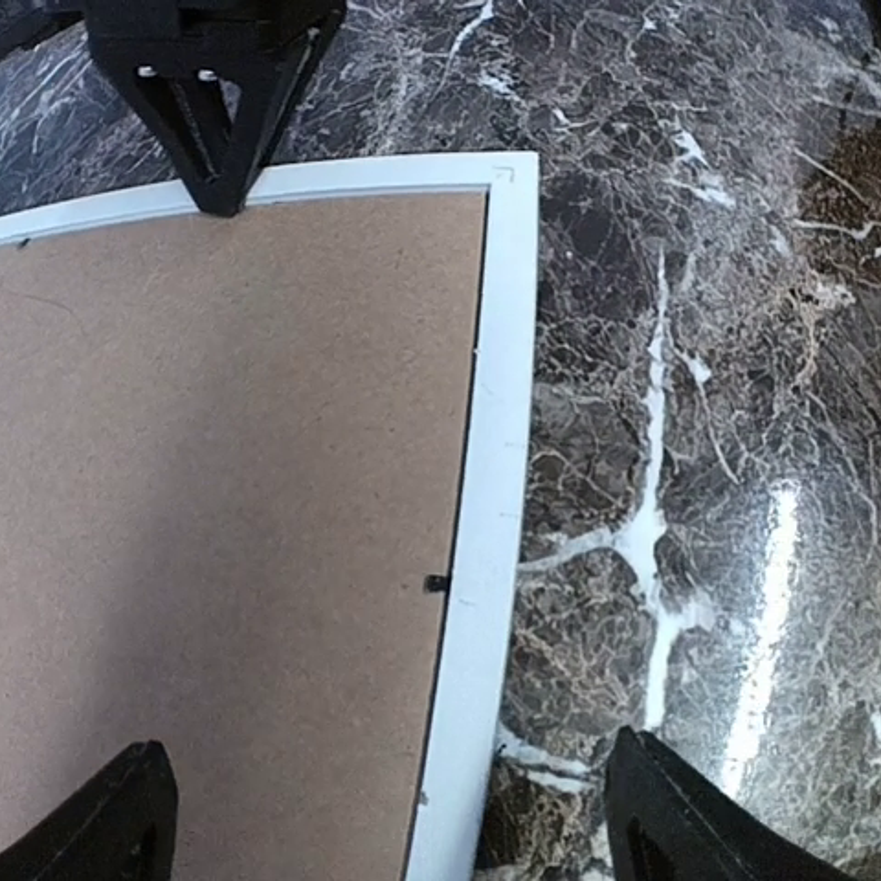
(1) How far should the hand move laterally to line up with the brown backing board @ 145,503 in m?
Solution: 0.08 left
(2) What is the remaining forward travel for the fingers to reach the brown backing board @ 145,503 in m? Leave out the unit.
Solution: 0.11
